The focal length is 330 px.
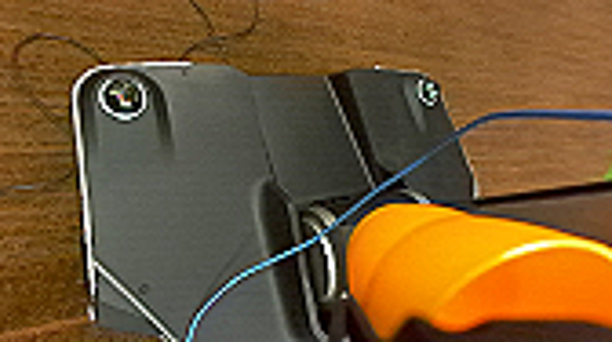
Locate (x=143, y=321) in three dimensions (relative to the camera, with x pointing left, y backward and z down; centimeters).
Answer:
(18.9, -38.6, 17.7)

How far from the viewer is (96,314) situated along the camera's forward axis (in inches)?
14.93

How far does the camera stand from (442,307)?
142 millimetres

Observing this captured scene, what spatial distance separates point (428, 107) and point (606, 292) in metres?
0.554

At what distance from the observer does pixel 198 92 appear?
0.464 meters

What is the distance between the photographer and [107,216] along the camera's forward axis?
0.372 m

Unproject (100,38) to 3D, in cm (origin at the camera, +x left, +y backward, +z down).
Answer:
(41.7, -67.1, -27.0)

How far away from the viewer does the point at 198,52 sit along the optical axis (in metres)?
0.720

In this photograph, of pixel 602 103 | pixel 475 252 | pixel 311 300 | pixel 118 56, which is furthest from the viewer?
pixel 602 103

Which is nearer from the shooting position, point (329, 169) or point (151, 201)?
point (151, 201)

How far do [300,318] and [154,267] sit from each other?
0.179 metres

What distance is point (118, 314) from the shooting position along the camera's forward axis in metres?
0.386

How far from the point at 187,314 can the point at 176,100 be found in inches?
10.72

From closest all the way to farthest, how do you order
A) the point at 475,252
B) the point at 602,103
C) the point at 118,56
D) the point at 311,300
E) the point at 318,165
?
the point at 475,252 → the point at 311,300 → the point at 318,165 → the point at 118,56 → the point at 602,103

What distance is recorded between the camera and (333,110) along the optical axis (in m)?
0.603

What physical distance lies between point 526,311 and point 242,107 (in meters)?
0.407

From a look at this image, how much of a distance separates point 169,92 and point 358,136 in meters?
0.312

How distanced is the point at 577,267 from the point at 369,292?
0.100 m

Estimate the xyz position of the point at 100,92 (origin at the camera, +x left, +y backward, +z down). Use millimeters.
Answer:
(249, -401, -95)

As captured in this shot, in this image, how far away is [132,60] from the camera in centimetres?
69.1

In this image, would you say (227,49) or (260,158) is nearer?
(260,158)

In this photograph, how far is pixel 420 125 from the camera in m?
0.631

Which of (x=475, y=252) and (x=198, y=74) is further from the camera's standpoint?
(x=198, y=74)
